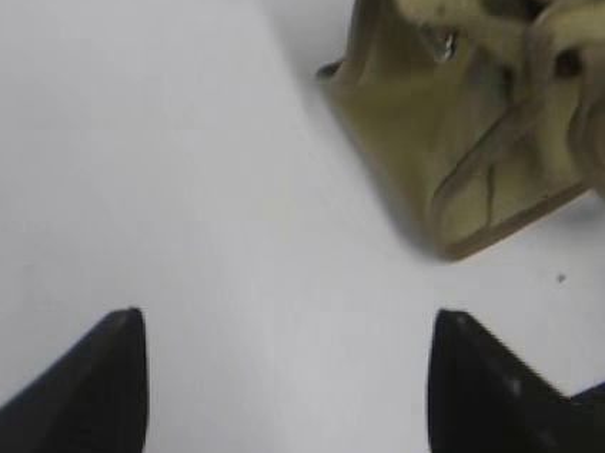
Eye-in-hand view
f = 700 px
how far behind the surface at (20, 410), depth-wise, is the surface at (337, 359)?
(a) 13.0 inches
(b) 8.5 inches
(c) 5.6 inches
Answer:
a
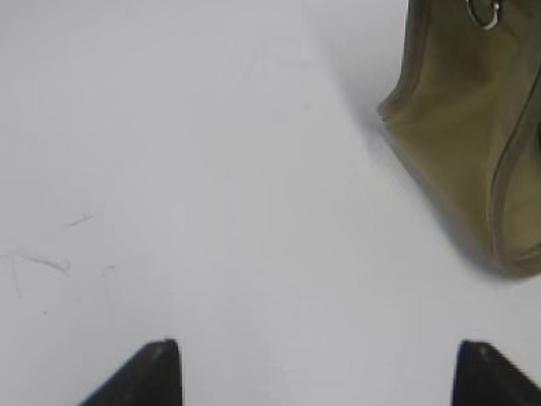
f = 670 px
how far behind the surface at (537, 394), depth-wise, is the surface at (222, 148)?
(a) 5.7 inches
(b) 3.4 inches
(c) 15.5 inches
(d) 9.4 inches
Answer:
c
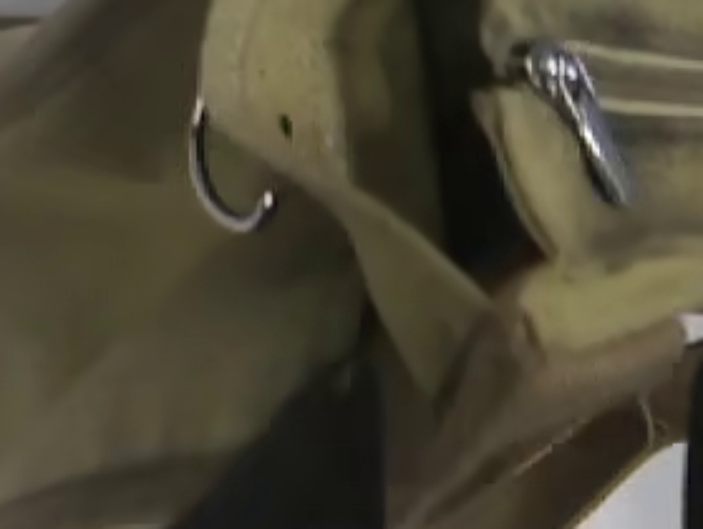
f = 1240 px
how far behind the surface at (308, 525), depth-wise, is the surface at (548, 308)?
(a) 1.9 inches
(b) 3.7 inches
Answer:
b
